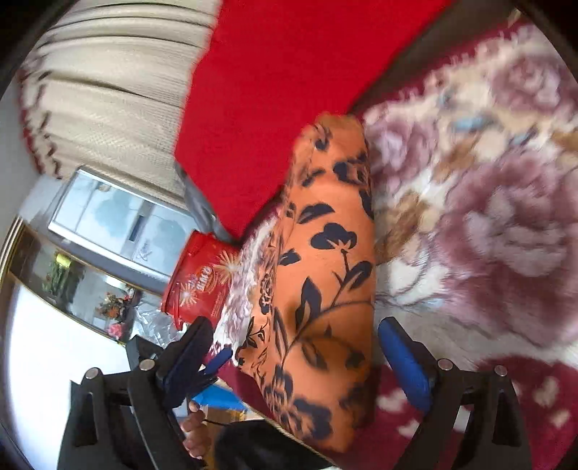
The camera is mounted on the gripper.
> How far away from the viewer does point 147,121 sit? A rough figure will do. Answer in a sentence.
Point 147,121 appears at a camera distance of 784 mm.
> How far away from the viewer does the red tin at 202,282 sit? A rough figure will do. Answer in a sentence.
The red tin at 202,282 appears at a camera distance of 685 mm.
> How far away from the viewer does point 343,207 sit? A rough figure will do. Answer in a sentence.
Point 343,207 appears at a camera distance of 175 mm.
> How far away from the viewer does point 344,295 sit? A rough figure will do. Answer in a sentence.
Point 344,295 appears at a camera distance of 149 mm.
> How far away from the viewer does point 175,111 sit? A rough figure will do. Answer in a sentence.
Point 175,111 appears at a camera distance of 768 mm.
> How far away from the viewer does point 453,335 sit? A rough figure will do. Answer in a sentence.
Point 453,335 appears at a camera distance of 117 mm.
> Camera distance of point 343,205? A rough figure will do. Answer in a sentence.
Measured from the camera, point 343,205 is 175 mm away.
